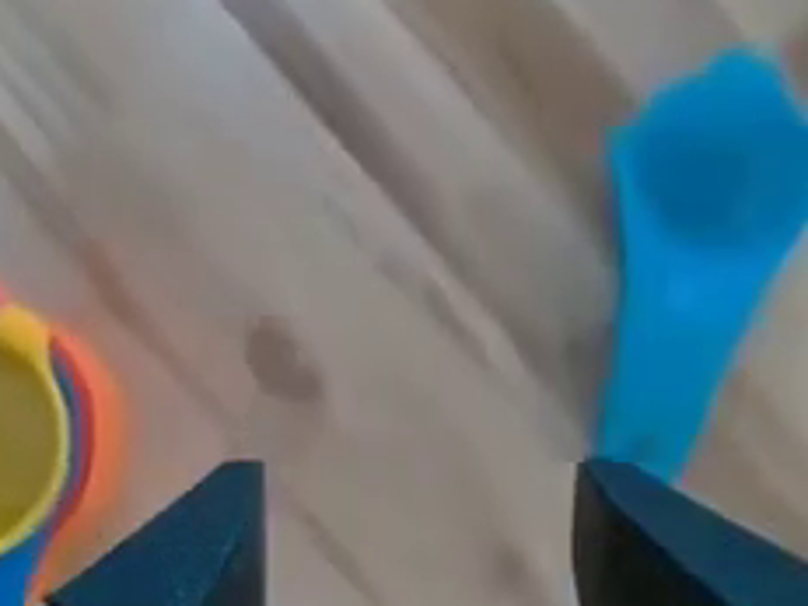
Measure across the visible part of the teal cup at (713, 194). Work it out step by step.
True size ≈ 11.7 cm
Endpoints: (705, 430), (719, 59)
Apparent size = √((719 − 705)² + (430 − 59)²) = 371 px
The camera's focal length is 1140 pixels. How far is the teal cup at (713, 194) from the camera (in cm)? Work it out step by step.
Depth = focal length × true size ÷ apparent size = 1140 × 11.7 ÷ 371 = 36.0 cm
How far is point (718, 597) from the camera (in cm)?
7.6
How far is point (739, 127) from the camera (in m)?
0.362
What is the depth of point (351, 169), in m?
0.397
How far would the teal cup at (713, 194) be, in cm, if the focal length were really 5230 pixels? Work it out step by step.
Depth = focal length × true size ÷ apparent size = 5230 × 11.7 ÷ 371 = 164.9 cm
